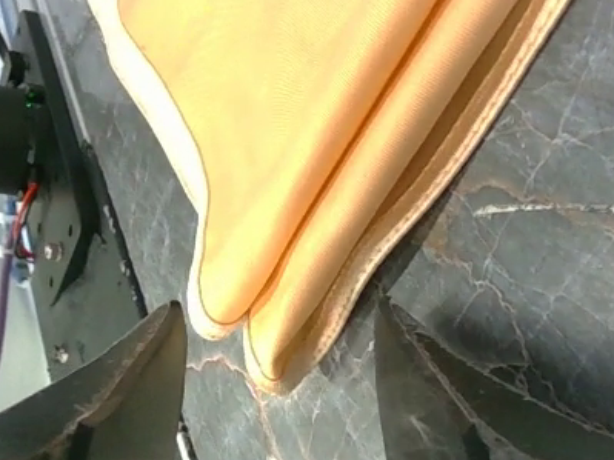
Prompt: How far apart are the surface at (43, 410) and the surface at (151, 411) in real space, point to point? Tell me briefly.
Response: The surface at (151, 411) lies at a distance from the surface at (43, 410) of about 2.4 centimetres.

Prompt: How far apart are the surface at (16, 68) and the surface at (263, 313) in real space, point to point? Tell me briefly.
Response: The surface at (263, 313) lies at a distance from the surface at (16, 68) of about 31.8 centimetres.

Prompt: How far apart are the surface at (276, 74) and the surface at (380, 148) in real space, point to point? Tell me briefly.
Response: The surface at (380, 148) lies at a distance from the surface at (276, 74) of about 5.9 centimetres.

Prompt: What's the depth to the surface at (380, 148)? Tell me briefly.
Response: Looking through the camera, the surface at (380, 148) is about 14.7 centimetres away.

Prompt: So how far away from us is the surface at (151, 411) in this picture? Tell me briefly.
Response: In this image, the depth of the surface at (151, 411) is roughly 10.7 centimetres.

Prompt: Say the depth of the surface at (451, 220). Tell me briefly.
Response: The distance from the camera to the surface at (451, 220) is 14.9 centimetres.

Prompt: What's the distance to the surface at (263, 313) from the camera position? Tell me briefly.
Response: Seen from the camera, the surface at (263, 313) lies at a depth of 17.6 centimetres.

Prompt: How far from the camera would you say the surface at (276, 74) is? Tell me briefly.
Response: The range from the camera to the surface at (276, 74) is 19.3 centimetres.

